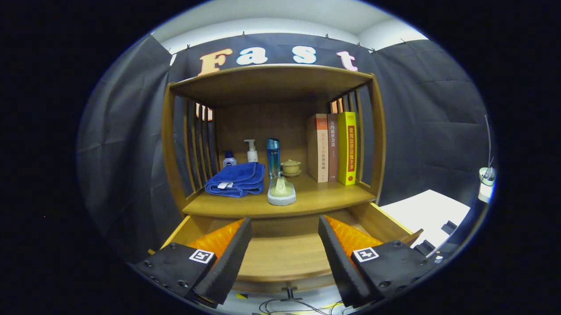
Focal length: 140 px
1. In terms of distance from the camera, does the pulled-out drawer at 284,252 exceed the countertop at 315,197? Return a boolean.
false
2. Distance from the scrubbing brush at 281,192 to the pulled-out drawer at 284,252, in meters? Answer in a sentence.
The real-world distance between the pulled-out drawer at 284,252 and the scrubbing brush at 281,192 is approximately 0.197 meters.
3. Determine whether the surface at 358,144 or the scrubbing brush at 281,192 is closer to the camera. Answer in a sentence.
Depth-wise, of the surface at 358,144 and the scrubbing brush at 281,192, the nearer is the scrubbing brush at 281,192.
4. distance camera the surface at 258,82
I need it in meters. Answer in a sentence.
From the viewpoint of this photo, the surface at 258,82 is 0.378 meters away.
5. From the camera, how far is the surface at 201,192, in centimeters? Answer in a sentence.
The surface at 201,192 appears at a camera distance of 44.6 centimeters.
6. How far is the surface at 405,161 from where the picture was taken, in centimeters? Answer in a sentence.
The range from the camera to the surface at 405,161 is 91.9 centimeters.
